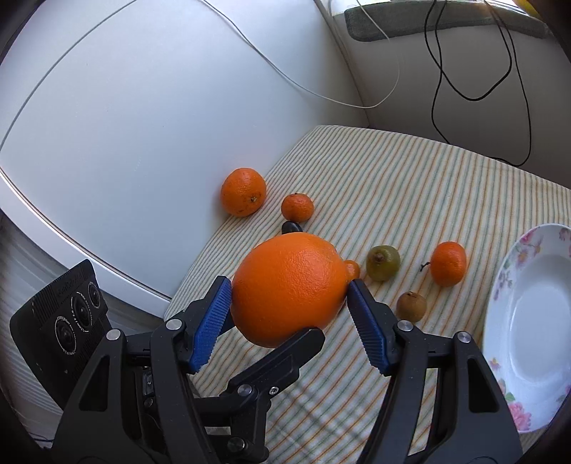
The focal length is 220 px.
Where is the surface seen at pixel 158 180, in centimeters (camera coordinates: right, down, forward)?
(-17.8, -6.4, 26.3)

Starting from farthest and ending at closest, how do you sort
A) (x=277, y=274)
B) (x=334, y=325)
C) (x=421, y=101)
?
(x=421, y=101) → (x=334, y=325) → (x=277, y=274)

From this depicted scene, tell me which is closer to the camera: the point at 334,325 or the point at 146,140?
the point at 334,325

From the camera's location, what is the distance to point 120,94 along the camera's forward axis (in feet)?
0.59

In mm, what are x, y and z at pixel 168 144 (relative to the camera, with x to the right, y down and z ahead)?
(-162, -112, 254)

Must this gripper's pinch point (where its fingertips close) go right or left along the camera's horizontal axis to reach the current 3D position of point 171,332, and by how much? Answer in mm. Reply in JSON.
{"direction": "left", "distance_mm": 44}

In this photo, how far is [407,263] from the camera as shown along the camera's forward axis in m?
0.18

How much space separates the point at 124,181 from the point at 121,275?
14.3cm

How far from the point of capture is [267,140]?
35.0 centimetres

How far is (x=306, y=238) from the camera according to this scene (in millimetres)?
122

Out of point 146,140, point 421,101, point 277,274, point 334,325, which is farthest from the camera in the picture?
point 421,101

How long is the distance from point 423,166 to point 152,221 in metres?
0.37

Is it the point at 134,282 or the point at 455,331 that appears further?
the point at 134,282

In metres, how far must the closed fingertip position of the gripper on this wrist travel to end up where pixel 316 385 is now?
0.10

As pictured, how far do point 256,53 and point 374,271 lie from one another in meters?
0.35

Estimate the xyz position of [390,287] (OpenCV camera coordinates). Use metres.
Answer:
(0.092, 0.054, 0.174)

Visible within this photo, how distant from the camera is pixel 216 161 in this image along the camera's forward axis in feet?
1.01

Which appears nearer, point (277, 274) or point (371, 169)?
point (277, 274)

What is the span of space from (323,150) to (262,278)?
279 mm

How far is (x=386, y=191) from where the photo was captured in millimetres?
232

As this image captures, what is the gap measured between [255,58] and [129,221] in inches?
12.36

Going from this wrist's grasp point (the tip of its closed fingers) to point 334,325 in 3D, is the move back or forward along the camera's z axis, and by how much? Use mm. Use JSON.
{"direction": "forward", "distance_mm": 50}

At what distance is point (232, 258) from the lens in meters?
0.29

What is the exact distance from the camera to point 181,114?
24.8 cm

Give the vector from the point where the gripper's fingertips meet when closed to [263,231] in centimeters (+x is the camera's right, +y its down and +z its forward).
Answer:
(-3.3, -2.9, 16.6)

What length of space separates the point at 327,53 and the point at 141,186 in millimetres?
425

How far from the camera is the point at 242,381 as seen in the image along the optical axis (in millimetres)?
75
